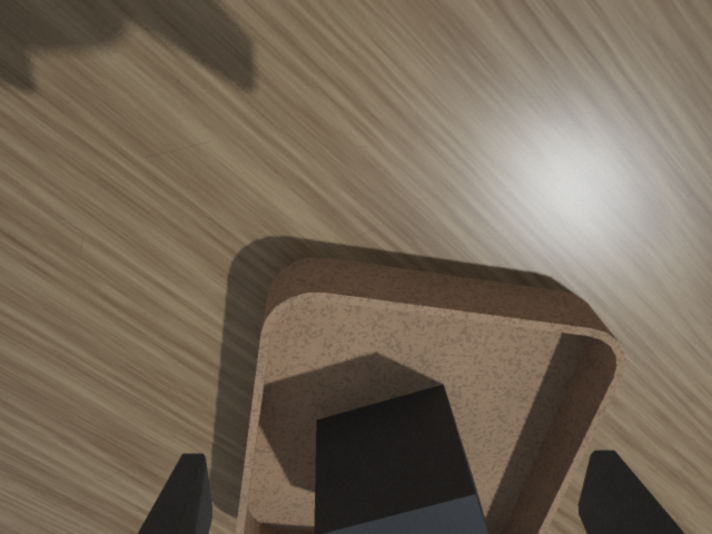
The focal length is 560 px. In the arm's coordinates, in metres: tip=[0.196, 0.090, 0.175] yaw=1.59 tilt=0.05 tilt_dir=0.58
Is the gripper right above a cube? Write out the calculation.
Cube: at (395, 470)
Going straight down, the gripper lands at: (358, 206)
Offset right in the image: about 0.014 m
Offset up in the image: about -0.094 m
Image right, in the arm's axes = (cos(yaw), sin(yaw)) = (cos(1.59), sin(1.59)) = (-0.019, 1.000)
Image up, in the arm's axes = (-sin(yaw), cos(yaw)) = (-1.000, -0.019)
Move = offset right * image right + offset up * image up = 0.014 * (-0.019, 1.000) + (-0.094) * (-1.000, -0.019) = (0.094, 0.016) m
Goal = tip + move = (0.196, 0.090) + (0.094, 0.016) = (0.290, 0.106) m
Distance to move = sqrt(0.094^2 + 0.016^2) = 0.095 m
Lined up (within 0.02 m)? 0.095 >= 0.02, so no
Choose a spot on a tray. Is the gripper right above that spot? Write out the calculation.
Tray: at (379, 355)
Going straight down, the gripper lands at: (358, 206)
Offset right in the image: about 0.011 m
Offset up in the image: about -0.068 m
Image right, in the arm's axes = (cos(yaw), sin(yaw)) = (cos(1.59), sin(1.59)) = (-0.019, 1.000)
Image up, in the arm's axes = (-sin(yaw), cos(yaw)) = (-1.000, -0.019)
Move = offset right * image right + offset up * image up = 0.011 * (-0.019, 1.000) + (-0.068) * (-1.000, -0.019) = (0.068, 0.012) m
Goal = tip + move = (0.196, 0.090) + (0.068, 0.012) = (0.264, 0.102) m
Distance to move = sqrt(0.068^2 + 0.012^2) = 0.069 m
Lined up (within 0.02 m)? 0.069 >= 0.02, so no
